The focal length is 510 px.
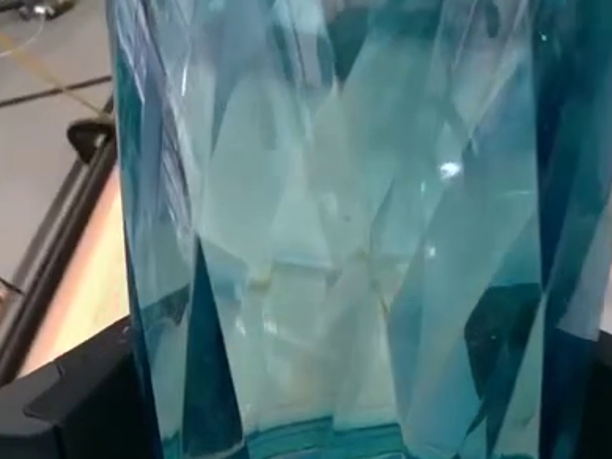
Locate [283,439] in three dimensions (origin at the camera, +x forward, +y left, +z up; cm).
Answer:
(7.2, 0.3, -3.0)

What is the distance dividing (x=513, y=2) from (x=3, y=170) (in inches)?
113.65

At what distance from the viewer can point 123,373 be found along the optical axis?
0.073m

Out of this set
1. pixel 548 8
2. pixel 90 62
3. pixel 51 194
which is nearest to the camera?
pixel 548 8

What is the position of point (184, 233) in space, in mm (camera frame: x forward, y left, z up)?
(70, 17, -1)

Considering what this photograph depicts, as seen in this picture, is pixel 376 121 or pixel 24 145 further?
pixel 24 145

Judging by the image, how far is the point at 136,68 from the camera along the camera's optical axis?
6.9 cm

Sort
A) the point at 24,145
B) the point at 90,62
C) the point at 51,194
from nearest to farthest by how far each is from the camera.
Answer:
the point at 51,194, the point at 24,145, the point at 90,62

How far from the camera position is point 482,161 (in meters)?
0.066

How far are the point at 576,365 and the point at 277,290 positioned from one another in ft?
0.139

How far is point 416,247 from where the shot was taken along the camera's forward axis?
0.068 m

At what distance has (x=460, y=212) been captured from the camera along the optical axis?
0.067 m

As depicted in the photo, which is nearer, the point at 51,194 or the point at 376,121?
the point at 376,121

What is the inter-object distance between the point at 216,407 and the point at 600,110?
64 mm

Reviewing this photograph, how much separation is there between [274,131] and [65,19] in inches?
169.07

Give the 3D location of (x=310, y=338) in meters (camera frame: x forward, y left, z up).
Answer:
(0.070, -0.001, -0.015)

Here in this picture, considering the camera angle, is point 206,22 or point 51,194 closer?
point 206,22

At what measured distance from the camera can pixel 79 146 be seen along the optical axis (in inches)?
26.56

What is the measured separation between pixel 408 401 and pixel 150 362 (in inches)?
1.45

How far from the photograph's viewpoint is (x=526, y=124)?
64 mm

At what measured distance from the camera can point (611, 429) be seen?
0.234 feet

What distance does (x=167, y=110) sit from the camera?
0.069m
